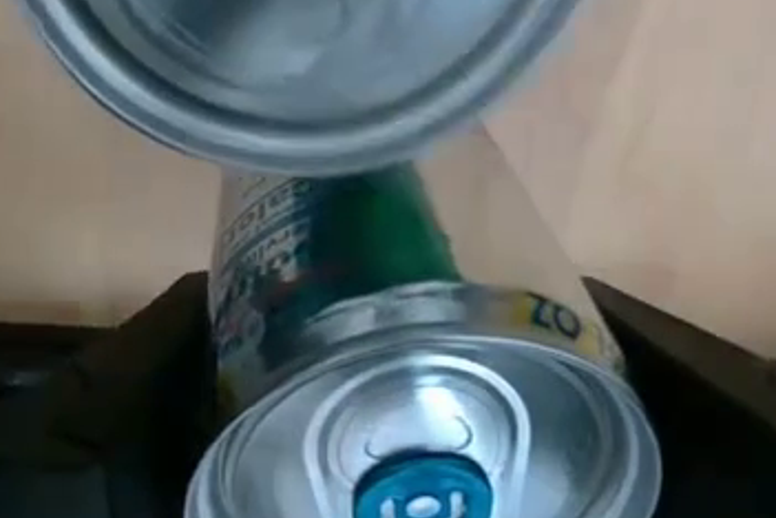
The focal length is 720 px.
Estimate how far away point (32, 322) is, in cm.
22.2
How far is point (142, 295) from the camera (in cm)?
22.1
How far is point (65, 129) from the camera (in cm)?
19.2
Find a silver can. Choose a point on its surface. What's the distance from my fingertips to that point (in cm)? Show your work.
Where the fingertips would meet: pixel (398, 296), depth ≈ 10.9 cm
Silver can: pixel (438, 441), depth ≈ 7.2 cm
Ahead = object depth - fingertip depth = 7.2 - 10.9 = -3.7 cm
Right of the fingertips ≈ 0.1 cm
Down from the fingertips ≈ 0.8 cm
Distance = √(ahead² + right² + down²) = √((-3.7)² + 0.1² + 0.8²) = 3.8 cm
